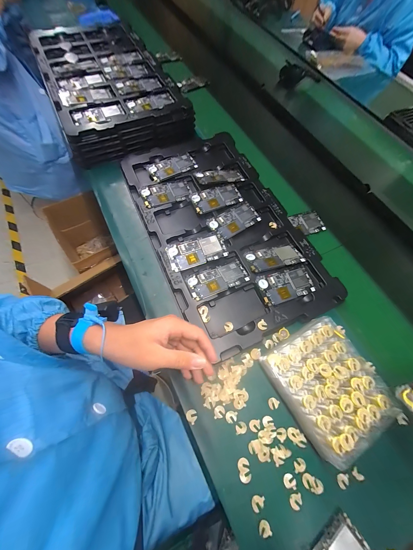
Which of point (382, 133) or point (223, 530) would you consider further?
point (382, 133)

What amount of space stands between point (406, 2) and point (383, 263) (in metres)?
1.17

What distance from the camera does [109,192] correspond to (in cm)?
55.4

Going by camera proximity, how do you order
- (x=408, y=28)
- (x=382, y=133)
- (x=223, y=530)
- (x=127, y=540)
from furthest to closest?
(x=408, y=28)
(x=382, y=133)
(x=223, y=530)
(x=127, y=540)

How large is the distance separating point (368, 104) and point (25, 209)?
2.00 metres

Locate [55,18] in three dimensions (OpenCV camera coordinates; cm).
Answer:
(-69.9, -118.3, 99.1)

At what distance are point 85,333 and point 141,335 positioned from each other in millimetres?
86

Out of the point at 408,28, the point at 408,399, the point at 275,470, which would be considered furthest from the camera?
the point at 408,28

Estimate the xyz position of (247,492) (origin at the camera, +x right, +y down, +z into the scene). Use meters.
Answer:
(0.062, 0.326, 0.322)

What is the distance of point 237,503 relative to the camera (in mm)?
317

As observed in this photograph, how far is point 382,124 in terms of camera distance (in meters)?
0.80

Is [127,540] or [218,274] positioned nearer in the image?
[127,540]

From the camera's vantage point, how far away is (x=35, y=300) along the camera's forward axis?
33.6 centimetres

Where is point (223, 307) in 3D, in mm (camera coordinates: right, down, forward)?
(35, 66, 436)

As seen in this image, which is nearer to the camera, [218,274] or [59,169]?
[218,274]

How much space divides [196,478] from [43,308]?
0.45 metres

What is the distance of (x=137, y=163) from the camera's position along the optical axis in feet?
1.89

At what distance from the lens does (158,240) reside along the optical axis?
0.48m

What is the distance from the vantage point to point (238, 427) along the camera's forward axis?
13.93 inches

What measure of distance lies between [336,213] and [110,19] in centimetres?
105.9

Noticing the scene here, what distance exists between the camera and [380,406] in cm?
33.6

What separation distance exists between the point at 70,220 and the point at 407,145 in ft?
4.81

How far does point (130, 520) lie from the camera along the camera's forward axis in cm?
26.7
